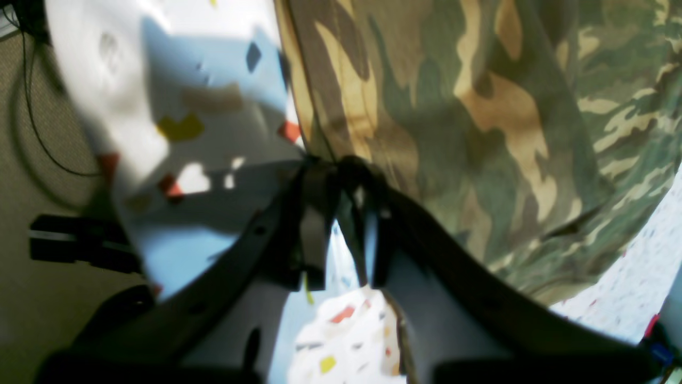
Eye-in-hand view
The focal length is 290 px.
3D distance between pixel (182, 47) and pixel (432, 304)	0.098 metres
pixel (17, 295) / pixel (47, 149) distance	0.378 metres
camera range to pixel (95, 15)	0.076 metres
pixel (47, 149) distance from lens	0.624 metres
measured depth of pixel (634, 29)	0.183 metres
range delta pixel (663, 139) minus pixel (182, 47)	0.168 metres
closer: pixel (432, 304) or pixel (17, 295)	Pixel (432, 304)
